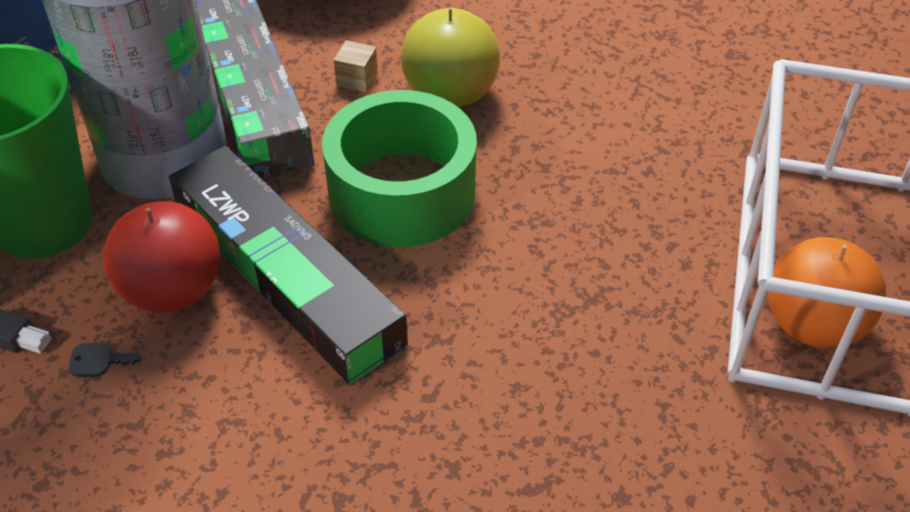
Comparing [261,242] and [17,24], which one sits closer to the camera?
[261,242]

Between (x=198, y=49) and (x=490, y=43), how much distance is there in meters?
0.202

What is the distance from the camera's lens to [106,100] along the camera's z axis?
0.659m

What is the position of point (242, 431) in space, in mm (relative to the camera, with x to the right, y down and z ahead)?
(-120, 98, 602)

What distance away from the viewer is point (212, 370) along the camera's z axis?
629mm

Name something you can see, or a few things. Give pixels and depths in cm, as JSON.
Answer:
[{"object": "box", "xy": [293, 265], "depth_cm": 64.3}, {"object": "key", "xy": [97, 359], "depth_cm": 63.0}]

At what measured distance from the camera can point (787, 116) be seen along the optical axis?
0.778 meters

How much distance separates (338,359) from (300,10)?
36.2cm

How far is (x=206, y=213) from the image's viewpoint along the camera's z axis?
0.672 meters

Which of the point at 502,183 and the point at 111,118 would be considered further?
the point at 502,183

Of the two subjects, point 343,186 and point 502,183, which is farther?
point 502,183

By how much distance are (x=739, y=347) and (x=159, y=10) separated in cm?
38.5

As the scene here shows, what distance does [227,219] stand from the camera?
0.668 m

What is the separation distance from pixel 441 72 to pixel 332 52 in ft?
0.413

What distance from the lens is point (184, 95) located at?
0.674m

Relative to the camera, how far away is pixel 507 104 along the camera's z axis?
2.582ft

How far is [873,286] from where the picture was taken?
60.3cm

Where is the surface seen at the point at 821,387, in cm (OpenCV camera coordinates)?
(20.9, 7.5, 61.1)
